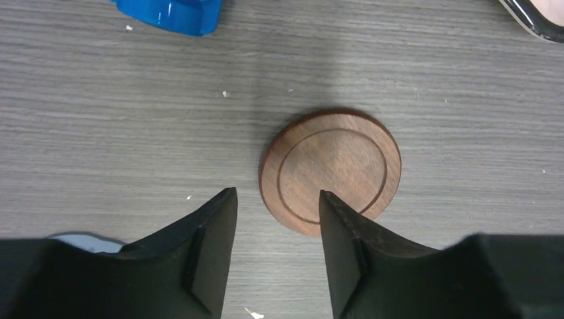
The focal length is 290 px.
[request] The spot at <453, 195> closer than 12 centimeters to the lens?
Options: No | Yes
[reply] No
[request] Figure out whether the spot at <441, 113> or the spot at <44, 77> is nearer the camera.
Options: the spot at <441, 113> | the spot at <44, 77>
[reply] the spot at <44, 77>
[request] How far is it from the spot at <298, 205> over to the spot at <453, 195>?
Options: 5 centimeters | 11 centimeters | 8 centimeters
[reply] 11 centimeters
[request] If I'm looking through this camera, how far away is the spot at <298, 205>?
Options: 37 centimeters | 19 centimeters
[reply] 19 centimeters
[request] what depth is the spot at <46, 124> at
Options: 16 centimeters | 31 centimeters | 61 centimeters
[reply] 16 centimeters
[request] Distance of the spot at <38, 121> from the lens?
Options: 5 centimeters | 3 centimeters | 16 centimeters | 9 centimeters
[reply] 16 centimeters
[request] please estimate depth for the spot at <153, 107>
Options: 7 centimeters | 16 centimeters
[reply] 16 centimeters
[request] If you measured straight from the spot at <441, 113> to the spot at <46, 124> with a ruler, what would you get?
Options: 23 centimeters | 39 centimeters | 13 centimeters
[reply] 23 centimeters
